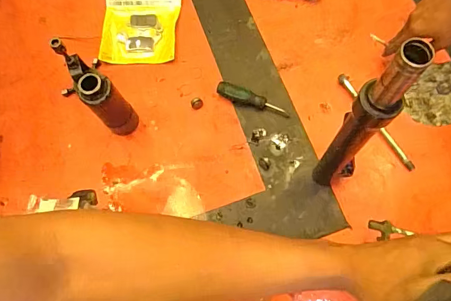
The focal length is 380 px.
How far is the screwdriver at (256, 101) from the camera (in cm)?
66.4
